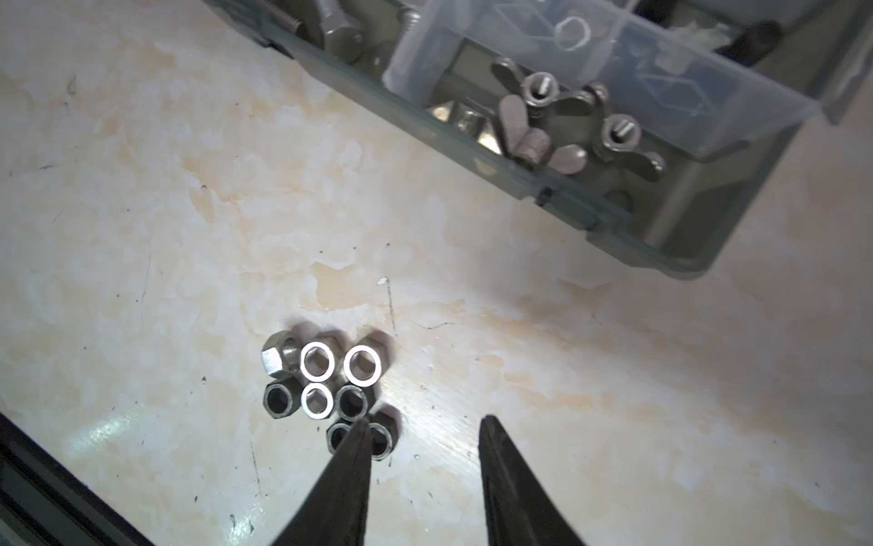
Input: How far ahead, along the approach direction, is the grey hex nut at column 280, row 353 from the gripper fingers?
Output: That'd be 7.6 centimetres.
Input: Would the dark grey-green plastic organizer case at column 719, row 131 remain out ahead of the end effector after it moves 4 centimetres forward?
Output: yes
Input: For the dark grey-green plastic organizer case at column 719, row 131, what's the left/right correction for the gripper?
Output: Just about 13.2 centimetres right.
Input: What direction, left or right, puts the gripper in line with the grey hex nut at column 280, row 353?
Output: I'd say left.
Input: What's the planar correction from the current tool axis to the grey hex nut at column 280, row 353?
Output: It's 8.2 centimetres left and 3.8 centimetres down.
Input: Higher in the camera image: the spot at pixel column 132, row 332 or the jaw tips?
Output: The spot at pixel column 132, row 332 is higher in the camera image.
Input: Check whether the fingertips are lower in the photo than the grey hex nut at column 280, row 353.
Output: Yes.
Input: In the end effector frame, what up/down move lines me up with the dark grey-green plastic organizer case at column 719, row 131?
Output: Estimate: 7.4 centimetres up.
